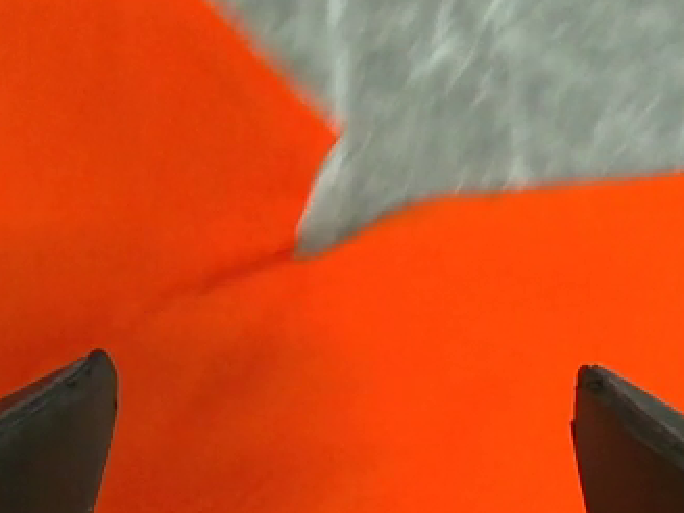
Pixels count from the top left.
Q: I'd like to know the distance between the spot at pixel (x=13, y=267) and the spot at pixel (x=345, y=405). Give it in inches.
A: 6.0 inches
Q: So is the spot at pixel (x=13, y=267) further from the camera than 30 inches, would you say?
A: nope
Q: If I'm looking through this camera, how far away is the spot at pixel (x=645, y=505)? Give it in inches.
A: 4.2 inches
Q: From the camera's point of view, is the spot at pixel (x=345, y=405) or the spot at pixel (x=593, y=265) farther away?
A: the spot at pixel (x=593, y=265)
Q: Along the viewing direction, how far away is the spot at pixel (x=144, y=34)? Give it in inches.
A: 12.7 inches
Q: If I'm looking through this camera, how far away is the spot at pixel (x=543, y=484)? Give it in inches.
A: 17.2 inches
